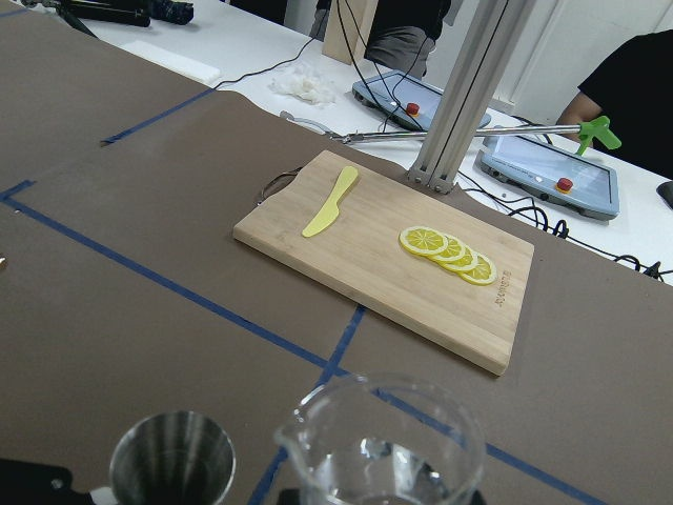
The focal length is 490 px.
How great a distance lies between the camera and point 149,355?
0.427 metres

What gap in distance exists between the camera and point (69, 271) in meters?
0.473

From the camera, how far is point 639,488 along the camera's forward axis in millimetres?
441

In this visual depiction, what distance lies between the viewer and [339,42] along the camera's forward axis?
4.225 feet

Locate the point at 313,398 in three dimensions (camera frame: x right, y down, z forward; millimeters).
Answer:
(-12, 74, 244)

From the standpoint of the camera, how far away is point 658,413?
51.4 centimetres

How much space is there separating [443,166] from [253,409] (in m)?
0.445

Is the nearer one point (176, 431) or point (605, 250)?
point (176, 431)

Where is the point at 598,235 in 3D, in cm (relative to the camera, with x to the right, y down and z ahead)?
(51.3, -3.1, 95.4)

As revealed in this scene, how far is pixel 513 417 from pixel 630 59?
55.99 inches

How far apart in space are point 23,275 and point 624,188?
3.935 feet

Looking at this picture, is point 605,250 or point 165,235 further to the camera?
point 605,250

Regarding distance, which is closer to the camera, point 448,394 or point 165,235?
point 448,394

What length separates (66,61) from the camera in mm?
780

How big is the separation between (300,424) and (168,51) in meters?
1.116

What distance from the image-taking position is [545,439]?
45.7cm

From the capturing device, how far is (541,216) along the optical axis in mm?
901

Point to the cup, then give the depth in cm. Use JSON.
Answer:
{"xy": [385, 456], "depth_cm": 21.8}
